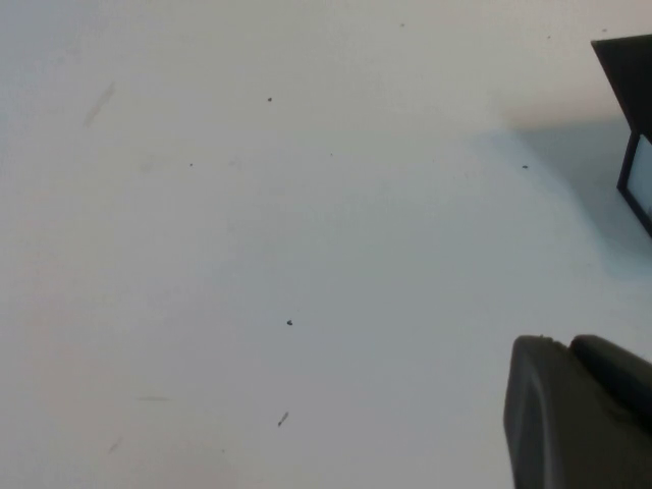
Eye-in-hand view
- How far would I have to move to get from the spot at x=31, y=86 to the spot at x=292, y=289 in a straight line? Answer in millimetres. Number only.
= 406
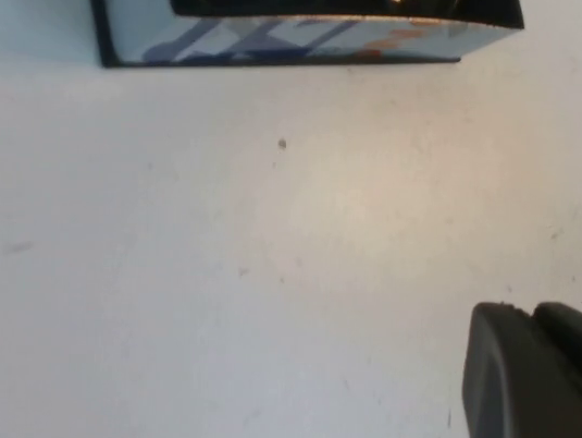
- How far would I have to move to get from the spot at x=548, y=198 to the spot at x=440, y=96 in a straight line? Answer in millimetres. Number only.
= 89
